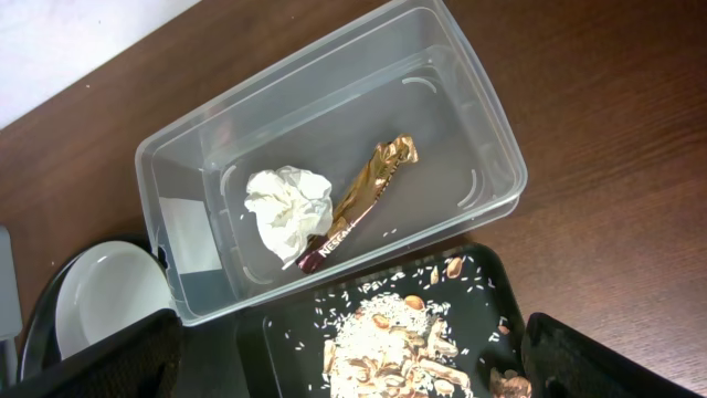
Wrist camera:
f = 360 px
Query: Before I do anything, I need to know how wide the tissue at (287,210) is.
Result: 8.5 cm
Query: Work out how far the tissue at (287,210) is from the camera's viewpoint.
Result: 35.3 cm
